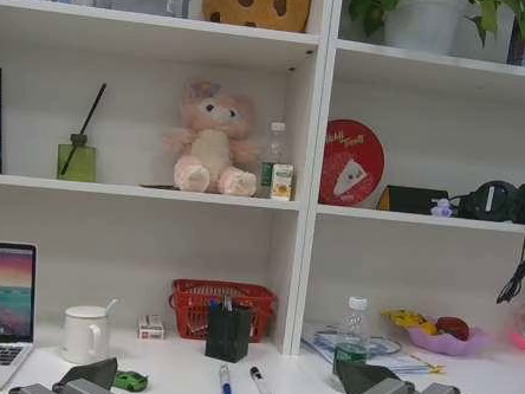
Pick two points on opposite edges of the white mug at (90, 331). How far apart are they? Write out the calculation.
Physical span ≈ 8.2 cm
Endpoints: (64, 330), (109, 333)
Span in pixels = √((109 − 64)² + (333 − 330)²) = 45 px
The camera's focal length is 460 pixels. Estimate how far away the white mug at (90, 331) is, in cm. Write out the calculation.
Distance from the camera = focal length × physical span ÷ span in pixels = 460 × 8.2 ÷ 45 = 83.8 cm
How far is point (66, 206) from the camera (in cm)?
114.2
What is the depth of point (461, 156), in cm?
122.6
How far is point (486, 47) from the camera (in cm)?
116.4
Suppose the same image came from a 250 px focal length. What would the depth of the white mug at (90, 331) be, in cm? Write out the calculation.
Distance from the camera = focal length × physical span ÷ span in pixels = 250 × 8.2 ÷ 45 = 45.6 cm
